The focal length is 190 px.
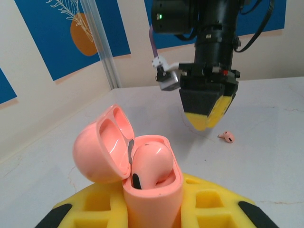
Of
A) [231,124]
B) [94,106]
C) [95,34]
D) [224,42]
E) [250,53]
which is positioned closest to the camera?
[224,42]

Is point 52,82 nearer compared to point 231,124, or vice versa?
point 231,124

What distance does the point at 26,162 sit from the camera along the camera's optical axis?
0.444 meters

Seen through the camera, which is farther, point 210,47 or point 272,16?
point 272,16

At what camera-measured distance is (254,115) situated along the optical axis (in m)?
0.399

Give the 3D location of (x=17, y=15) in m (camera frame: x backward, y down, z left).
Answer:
(-0.525, -0.277, 0.384)

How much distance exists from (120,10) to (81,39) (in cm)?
18.8

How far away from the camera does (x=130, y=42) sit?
75.4 centimetres

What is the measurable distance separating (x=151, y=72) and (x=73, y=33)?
0.331m

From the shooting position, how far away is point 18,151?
1.722ft

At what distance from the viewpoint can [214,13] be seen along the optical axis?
0.851 ft

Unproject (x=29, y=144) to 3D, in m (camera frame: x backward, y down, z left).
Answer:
(-0.526, 0.090, 0.350)

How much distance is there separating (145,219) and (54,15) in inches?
29.25

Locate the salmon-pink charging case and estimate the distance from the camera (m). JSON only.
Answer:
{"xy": [153, 196], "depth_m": 0.060}

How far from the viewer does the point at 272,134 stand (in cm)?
33.3

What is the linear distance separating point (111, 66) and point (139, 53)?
5.97 inches

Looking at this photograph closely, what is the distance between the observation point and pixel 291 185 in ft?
0.787

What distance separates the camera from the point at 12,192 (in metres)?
0.357
